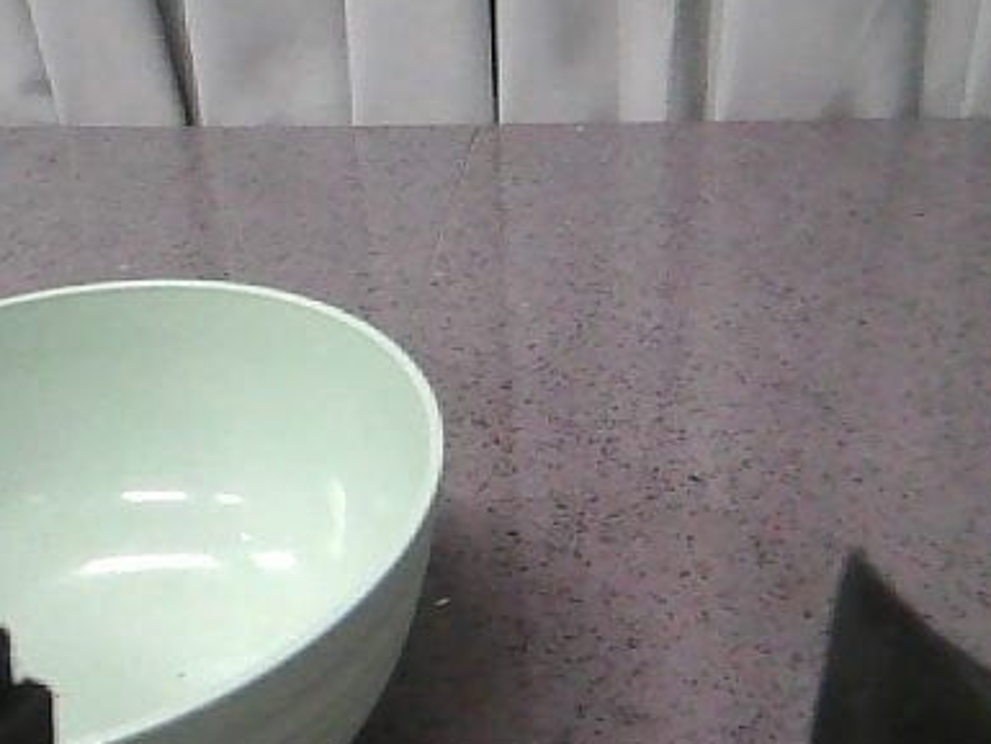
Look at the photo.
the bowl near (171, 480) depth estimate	0.412 metres
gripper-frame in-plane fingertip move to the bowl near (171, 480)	Left 0.080 metres, down 0.111 metres
